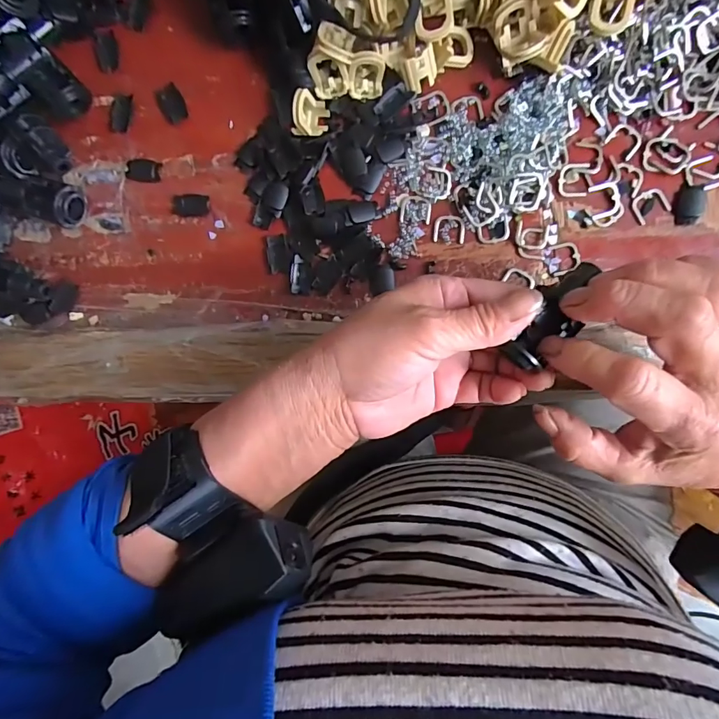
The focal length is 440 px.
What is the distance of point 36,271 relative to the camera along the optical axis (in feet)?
0.991

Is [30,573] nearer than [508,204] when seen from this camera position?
Yes

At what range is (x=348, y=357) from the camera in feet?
0.602

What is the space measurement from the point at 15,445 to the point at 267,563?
60.1 centimetres

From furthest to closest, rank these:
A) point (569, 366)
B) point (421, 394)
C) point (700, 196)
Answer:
point (700, 196)
point (421, 394)
point (569, 366)

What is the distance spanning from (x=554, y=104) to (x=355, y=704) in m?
0.303

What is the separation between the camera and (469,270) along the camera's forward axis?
0.894 feet

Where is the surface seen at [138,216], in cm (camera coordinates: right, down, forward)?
(-14.8, -9.6, 29.2)

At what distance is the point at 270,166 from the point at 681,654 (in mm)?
295

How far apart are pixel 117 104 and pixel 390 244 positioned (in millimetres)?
204

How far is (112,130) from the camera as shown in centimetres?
29.1

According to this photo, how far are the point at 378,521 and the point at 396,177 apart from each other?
21.3 centimetres

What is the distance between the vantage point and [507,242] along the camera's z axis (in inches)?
10.59

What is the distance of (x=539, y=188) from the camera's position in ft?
0.858

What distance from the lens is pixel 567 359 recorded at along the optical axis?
7.04 inches

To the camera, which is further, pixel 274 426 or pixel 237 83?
pixel 237 83

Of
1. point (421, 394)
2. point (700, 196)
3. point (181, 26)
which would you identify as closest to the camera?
point (421, 394)

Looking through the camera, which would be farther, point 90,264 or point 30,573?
point 90,264

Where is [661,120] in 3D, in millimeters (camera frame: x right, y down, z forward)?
(177, -140, 256)

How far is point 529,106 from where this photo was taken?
25.7 centimetres

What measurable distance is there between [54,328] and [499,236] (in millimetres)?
294

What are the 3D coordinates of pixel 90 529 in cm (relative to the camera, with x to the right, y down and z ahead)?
(-11.7, 7.4, 19.0)

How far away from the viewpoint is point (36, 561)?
185mm
